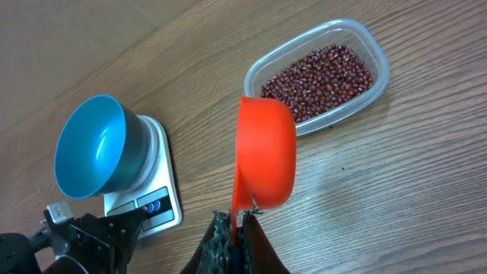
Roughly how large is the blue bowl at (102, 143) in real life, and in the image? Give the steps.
Physical size ~ 16.6 cm
Edge pixels: (70, 197), (127, 109)
Apparent size = sqrt((127 - 70)**2 + (197 - 109)**2) = 105 px
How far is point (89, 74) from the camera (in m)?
0.633
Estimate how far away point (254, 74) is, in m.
0.328
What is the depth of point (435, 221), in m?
0.259
